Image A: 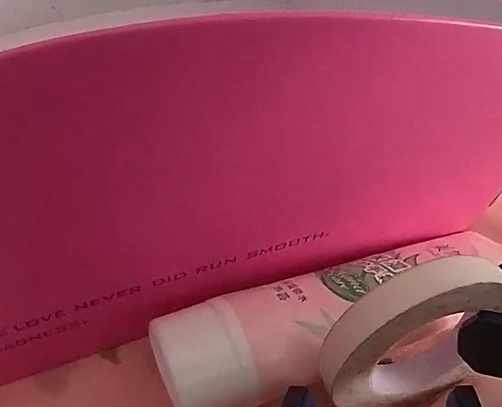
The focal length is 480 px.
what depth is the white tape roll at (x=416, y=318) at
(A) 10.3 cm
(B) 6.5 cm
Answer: A
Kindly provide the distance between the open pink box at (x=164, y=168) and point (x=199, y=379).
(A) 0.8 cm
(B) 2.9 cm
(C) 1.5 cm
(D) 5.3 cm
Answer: D
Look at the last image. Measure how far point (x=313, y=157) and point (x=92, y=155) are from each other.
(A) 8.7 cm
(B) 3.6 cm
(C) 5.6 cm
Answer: C
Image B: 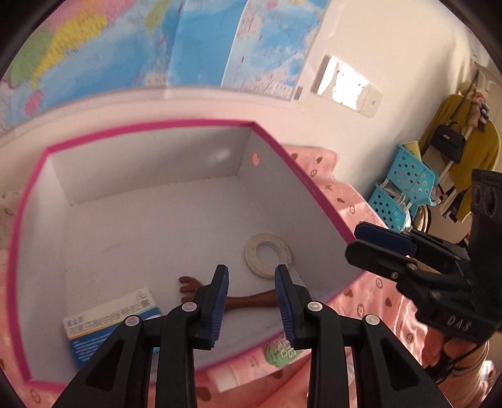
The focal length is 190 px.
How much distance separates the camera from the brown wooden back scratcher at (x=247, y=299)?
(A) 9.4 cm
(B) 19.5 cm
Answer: B
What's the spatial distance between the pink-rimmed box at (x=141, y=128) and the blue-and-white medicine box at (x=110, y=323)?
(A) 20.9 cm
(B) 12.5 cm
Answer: A
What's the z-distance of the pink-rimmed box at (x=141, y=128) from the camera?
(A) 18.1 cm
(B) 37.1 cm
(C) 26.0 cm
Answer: A
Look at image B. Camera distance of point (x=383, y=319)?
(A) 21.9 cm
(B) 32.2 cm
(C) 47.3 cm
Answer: A
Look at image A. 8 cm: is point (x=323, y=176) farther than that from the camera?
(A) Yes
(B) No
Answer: A
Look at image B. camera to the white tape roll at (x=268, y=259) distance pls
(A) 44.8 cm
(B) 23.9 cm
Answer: B
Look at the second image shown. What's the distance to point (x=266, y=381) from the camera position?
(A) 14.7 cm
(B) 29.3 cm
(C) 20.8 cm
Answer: A
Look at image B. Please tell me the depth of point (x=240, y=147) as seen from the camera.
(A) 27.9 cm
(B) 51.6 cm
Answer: A
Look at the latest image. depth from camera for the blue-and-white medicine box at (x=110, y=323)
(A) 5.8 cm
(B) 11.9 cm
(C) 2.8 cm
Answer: B
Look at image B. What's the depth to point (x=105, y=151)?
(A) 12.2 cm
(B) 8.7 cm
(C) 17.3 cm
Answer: C
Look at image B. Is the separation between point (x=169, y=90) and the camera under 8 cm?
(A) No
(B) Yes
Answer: A
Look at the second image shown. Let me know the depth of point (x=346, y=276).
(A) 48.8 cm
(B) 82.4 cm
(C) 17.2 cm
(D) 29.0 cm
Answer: C
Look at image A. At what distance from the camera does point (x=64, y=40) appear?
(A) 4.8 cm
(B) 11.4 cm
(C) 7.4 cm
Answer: C
